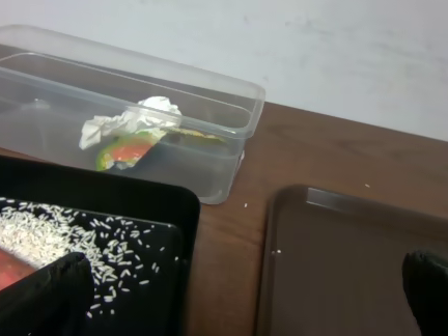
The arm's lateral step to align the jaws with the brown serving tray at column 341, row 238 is ten centimetres to the right.
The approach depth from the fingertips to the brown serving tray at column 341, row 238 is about twenty-one centimetres.
